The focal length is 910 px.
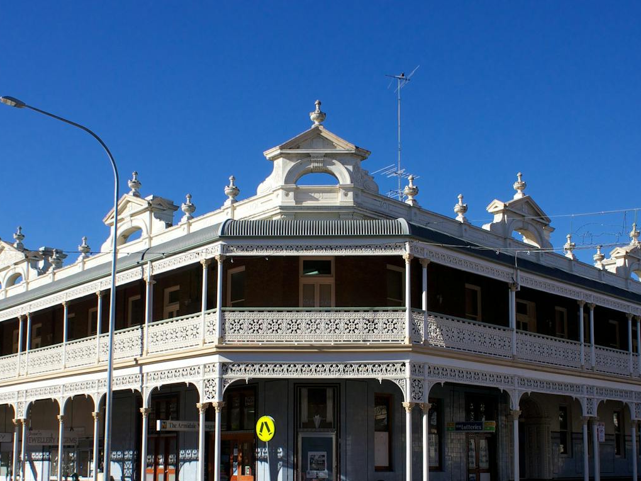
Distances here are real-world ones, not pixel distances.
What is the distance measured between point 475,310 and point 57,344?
545 inches

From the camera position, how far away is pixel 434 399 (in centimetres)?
2656

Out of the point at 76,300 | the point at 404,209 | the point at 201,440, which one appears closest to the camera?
the point at 201,440

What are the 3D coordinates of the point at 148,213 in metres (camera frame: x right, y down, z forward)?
(-5.63, -0.87, 29.95)

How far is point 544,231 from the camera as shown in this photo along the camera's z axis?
3267 cm

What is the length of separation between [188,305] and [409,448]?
30.7 ft

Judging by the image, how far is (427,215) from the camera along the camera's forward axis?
27.1 meters

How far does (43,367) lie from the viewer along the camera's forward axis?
1168 inches

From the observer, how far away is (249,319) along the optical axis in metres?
22.7

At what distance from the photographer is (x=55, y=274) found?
34257 mm

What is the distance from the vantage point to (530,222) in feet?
105

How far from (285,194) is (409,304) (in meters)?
5.09

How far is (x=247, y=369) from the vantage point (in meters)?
22.4

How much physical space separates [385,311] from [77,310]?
1500cm

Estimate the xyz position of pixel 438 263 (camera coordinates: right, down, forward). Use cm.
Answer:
(309, 60, 2383)

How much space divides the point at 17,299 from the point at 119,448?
653 cm

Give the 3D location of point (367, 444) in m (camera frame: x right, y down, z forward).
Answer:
(1.27, 5.51, 24.41)

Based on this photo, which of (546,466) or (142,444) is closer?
(142,444)

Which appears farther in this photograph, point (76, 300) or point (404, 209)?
point (76, 300)

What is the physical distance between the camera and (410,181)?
26925 millimetres

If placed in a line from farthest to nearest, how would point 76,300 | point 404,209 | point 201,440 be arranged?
point 76,300 > point 404,209 > point 201,440

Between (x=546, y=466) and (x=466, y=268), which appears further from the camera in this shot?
(x=546, y=466)

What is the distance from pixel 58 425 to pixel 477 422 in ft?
60.4
